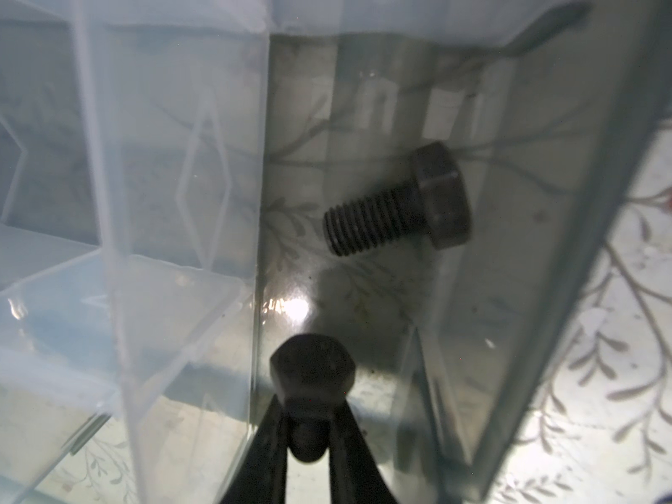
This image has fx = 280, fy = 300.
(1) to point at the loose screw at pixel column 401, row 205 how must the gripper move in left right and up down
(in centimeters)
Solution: right 2.3, up 6.5
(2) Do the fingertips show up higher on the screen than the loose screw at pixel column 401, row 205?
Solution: no
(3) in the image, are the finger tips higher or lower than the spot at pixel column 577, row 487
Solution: higher
